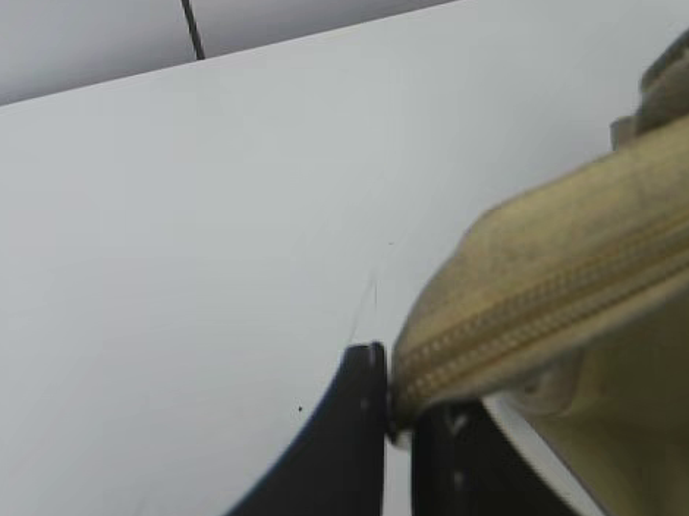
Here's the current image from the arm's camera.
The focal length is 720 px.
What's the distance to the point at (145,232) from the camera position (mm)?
369 millimetres.
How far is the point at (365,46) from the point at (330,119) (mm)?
73 millimetres.
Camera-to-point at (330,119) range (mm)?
413 millimetres.
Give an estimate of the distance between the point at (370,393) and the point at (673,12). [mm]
449 millimetres.
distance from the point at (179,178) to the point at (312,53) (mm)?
127 millimetres.
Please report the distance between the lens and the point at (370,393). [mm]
100 millimetres.
